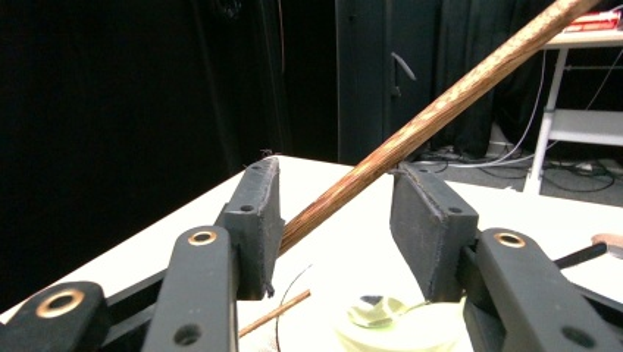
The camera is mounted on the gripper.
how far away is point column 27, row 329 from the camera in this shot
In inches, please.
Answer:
1.9
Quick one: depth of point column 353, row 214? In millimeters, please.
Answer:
442
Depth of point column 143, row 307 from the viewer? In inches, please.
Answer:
2.6
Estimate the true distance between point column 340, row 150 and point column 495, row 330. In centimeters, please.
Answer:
143.9
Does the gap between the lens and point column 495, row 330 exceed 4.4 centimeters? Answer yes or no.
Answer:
Yes
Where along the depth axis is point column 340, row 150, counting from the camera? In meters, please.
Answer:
1.492
